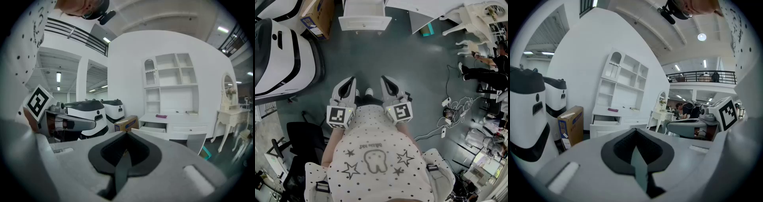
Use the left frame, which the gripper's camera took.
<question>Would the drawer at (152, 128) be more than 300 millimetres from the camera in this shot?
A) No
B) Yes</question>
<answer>B)</answer>
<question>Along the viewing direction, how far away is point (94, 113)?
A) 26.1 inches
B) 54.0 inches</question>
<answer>A)</answer>
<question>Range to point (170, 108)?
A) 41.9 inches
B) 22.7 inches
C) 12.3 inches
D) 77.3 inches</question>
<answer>A)</answer>
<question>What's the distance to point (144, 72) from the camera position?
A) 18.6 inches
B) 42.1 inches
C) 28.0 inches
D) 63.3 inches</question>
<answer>B)</answer>
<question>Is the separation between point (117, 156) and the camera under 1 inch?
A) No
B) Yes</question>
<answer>A)</answer>
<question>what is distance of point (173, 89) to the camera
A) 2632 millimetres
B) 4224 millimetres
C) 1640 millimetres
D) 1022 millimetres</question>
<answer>D)</answer>
